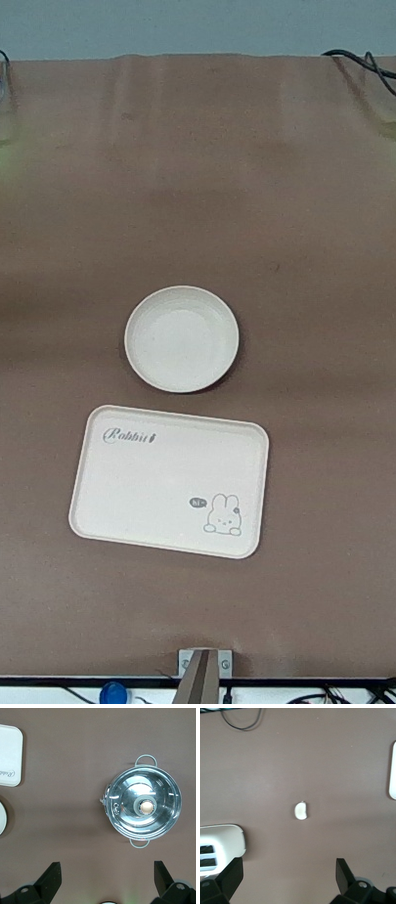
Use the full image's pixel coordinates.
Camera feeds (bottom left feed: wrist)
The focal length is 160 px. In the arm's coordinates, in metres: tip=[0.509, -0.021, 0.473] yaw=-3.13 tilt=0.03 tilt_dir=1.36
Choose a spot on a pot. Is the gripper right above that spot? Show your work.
Pot: pixel (142, 807)
Where the gripper would land: (114, 807)
Error right in the image ≈ 0.082 m
Error up in the image ≈ 0.015 m
Image right, in the arm's axes = (cos(yaw), sin(yaw)) = (cos(-3.13), sin(-3.13)) = (-1.000, -0.012)
Image up, in the arm's axes = (-sin(yaw), cos(yaw)) = (0.012, -1.000)
Move = error right × image right + error up × image up = 0.082 × (-1.000, -0.012) + 0.015 × (0.012, -1.000) = (-0.082, -0.016) m
Goal = tip + move = (0.509, -0.021) + (-0.082, -0.016) = (0.427, -0.037) m
Distance to move = √((-0.082)² + (-0.016)²) = 0.084 m
Lined up (within 0.02 m)? 0.084 ≥ 0.02, so no
